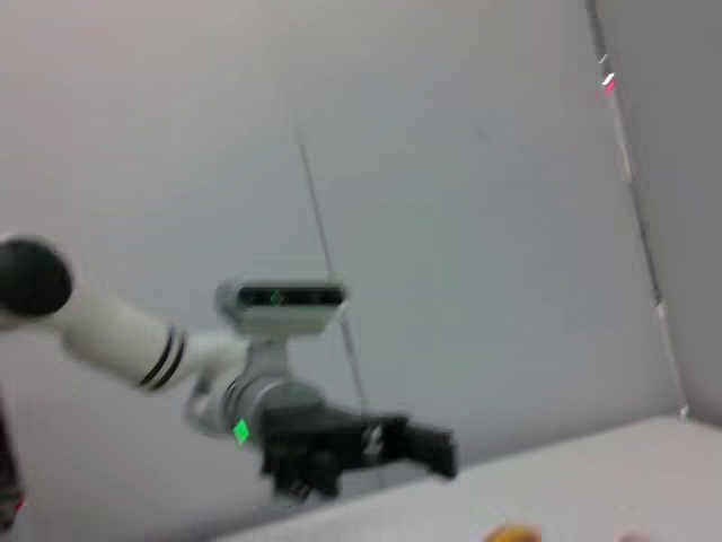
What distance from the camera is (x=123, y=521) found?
30.69 inches

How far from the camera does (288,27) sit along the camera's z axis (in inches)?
32.47

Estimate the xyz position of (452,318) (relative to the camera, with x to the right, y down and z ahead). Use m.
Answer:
(0.108, 0.059, 0.871)

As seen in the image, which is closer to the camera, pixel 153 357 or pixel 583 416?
pixel 153 357

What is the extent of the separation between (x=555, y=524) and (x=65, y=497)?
52.6 cm

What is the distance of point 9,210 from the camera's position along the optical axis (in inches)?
29.92

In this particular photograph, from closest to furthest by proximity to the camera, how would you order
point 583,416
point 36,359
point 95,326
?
point 95,326 < point 36,359 < point 583,416

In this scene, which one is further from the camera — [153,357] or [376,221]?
[376,221]

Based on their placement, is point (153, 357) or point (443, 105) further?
point (443, 105)

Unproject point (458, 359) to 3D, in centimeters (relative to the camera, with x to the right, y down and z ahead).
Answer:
(11.5, 11.1, 87.3)

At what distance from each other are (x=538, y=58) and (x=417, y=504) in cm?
57.3

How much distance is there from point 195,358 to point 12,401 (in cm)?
33.5

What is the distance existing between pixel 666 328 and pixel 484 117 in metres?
0.373

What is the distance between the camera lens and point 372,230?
2.781 feet

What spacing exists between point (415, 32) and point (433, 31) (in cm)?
2.3

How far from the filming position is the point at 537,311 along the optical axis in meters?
0.893

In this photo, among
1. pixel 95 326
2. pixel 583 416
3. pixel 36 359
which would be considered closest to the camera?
pixel 95 326

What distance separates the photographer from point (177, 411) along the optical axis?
788 millimetres

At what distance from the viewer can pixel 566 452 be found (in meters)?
0.834

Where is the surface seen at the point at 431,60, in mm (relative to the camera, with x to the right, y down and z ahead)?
(79, -266, 861)

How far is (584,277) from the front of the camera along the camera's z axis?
2.967ft

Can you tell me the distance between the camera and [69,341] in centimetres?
49.9

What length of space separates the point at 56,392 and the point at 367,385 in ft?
1.161
